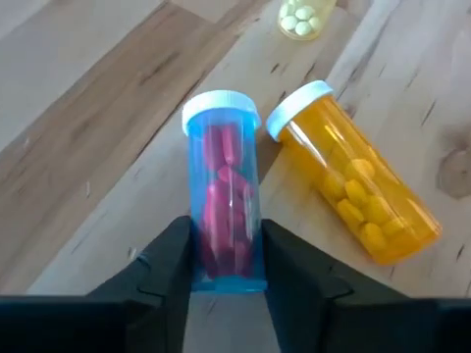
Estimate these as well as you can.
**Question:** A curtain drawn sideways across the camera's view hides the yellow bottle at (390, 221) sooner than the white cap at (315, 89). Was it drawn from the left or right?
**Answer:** right

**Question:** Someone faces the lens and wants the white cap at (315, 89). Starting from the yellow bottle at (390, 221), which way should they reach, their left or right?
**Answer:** right

